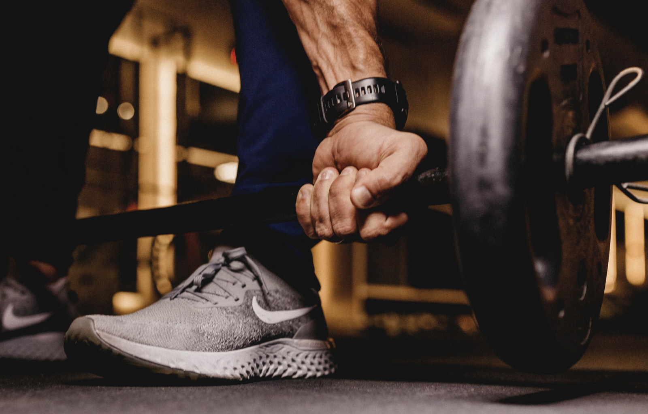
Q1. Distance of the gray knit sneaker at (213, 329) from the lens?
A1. By my estimate, the gray knit sneaker at (213, 329) is 31.7 inches from the camera.

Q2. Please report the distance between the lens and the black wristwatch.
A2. Looking through the camera, the black wristwatch is about 32.0 inches away.

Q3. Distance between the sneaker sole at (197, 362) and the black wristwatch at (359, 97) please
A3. The estimated distance from the black wristwatch at (359, 97) to the sneaker sole at (197, 362) is 11.8 inches.

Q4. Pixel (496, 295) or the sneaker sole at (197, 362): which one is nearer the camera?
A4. Of the sneaker sole at (197, 362) and pixel (496, 295), the one nearer the lens is pixel (496, 295).

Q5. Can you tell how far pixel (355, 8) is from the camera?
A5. Pixel (355, 8) sits 33.8 inches from the camera.

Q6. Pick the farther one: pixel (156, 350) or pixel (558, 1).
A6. In this photo, of pixel (156, 350) and pixel (558, 1), the more distant one is pixel (156, 350).

